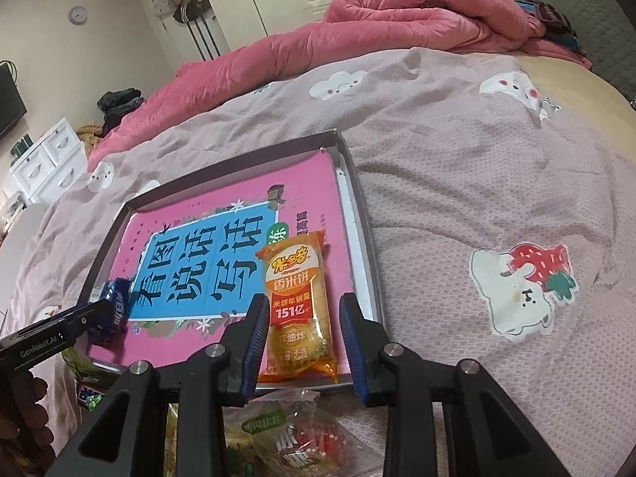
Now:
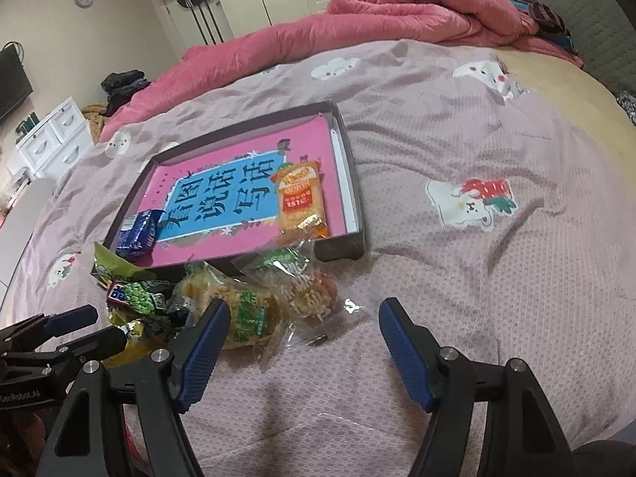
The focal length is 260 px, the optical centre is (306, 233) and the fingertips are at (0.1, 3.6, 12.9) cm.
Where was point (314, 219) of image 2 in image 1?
[315, 349]
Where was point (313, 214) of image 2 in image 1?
[314, 337]
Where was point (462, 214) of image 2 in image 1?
[517, 311]
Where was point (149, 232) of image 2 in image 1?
[116, 307]
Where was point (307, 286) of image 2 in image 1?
[306, 462]
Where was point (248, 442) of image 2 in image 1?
out of view
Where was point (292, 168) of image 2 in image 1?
[284, 241]
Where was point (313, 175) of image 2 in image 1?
[313, 262]
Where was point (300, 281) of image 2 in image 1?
[296, 459]
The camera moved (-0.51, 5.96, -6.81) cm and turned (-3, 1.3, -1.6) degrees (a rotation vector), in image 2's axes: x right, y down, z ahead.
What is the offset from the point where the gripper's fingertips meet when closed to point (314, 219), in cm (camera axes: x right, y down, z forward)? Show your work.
Same point in image 1: (315, 349)
Lens distortion: small
With the camera's turn undone = (315, 349) rotated by (3, -1.3, 1.6) degrees = (306, 333)
Parallax in y = 333 - 219 = 114 px
Pixels from centre = 333 - 233 = 100 px
Depth = (focal length × move down - pixels from centre × move ahead) / parallax = (260 × 5.96 - 100 × (-6.81)) / 114 = (1549.6 - (-681)) / 114 = 2230.6 / 114 = 19.6 cm
Right of the camera = (x - centre x) × depth / focal length = (314 - 306) × 19.6 / 260 = 0.6 cm
Down from the camera = (y - centre y) × depth / focal length = (219 - 233) × 19.6 / 260 = -1.1 cm
Offset = (right, down, depth) - fingertips = (0.6, -1.1, 19.6) - (0.1, 3.6, 12.9) = (0.5, -4.7, 6.7) cm
Between the fingers? no
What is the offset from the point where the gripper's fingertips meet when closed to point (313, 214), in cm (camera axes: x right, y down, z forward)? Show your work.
Same point in image 1: (314, 337)
Lens distortion: small
With the camera's turn undone = (314, 337) rotated by (3, -1.3, 1.6) degrees = (305, 322)
Parallax in y = 322 - 214 = 108 px
Pixels from centre = 322 - 233 = 89 px
Depth = (focal length × move down - pixels from centre × move ahead) / parallax = (260 × 5.96 - 89 × (-6.81)) / 108 = (1549.6 - (-606.09)) / 108 = 2155.69 / 108 = 20.0 cm
Right of the camera = (x - centre x) × depth / focal length = (313 - 306) × 20.0 / 260 = 0.5 cm
Down from the camera = (y - centre y) × depth / focal length = (214 - 233) × 20.0 / 260 = -1.5 cm
Offset = (right, down, depth) - fingertips = (0.5, -1.5, 20.0) - (0.1, 3.6, 12.9) = (0.4, -5.1, 7.1) cm
Between the fingers? no
